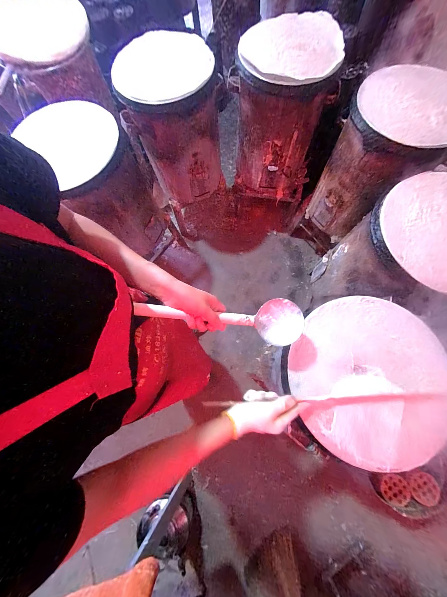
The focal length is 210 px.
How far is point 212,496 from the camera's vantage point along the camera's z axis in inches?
44.95

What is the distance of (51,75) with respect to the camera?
812 millimetres

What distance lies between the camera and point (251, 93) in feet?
2.584

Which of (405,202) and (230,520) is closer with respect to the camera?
(405,202)

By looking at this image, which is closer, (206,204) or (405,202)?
(405,202)

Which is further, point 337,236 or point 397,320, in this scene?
point 337,236

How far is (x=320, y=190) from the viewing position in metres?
0.991

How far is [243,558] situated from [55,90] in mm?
2231

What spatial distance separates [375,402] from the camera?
0.447 meters

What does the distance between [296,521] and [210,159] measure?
1.794 m

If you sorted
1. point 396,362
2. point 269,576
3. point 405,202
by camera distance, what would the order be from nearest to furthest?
1. point 396,362
2. point 405,202
3. point 269,576

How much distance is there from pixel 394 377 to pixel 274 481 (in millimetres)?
1003

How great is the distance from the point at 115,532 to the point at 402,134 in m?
2.115

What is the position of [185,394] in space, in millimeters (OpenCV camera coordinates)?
(-124, 312, 685)

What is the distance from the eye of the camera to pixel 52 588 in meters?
0.937

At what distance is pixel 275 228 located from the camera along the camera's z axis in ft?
4.588

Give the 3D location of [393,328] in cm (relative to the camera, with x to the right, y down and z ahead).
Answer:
(40.8, 7.2, 50.3)

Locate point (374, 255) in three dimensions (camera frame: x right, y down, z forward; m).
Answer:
(0.437, -0.124, 0.606)

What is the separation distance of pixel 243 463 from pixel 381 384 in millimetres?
1016

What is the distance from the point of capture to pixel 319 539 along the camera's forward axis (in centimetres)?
105.6

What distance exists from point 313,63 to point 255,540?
203.0cm

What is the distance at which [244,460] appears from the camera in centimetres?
115.8

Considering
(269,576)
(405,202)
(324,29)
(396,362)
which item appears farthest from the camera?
(269,576)
